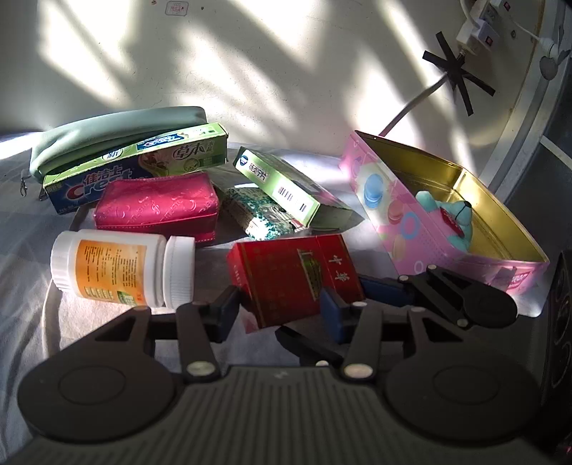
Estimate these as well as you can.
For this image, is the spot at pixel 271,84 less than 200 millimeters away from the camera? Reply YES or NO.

NO

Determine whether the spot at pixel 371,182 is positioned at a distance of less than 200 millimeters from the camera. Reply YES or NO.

NO

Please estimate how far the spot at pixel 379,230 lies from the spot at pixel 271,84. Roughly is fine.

277 millimeters

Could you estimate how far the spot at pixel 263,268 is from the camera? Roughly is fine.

150 millimeters

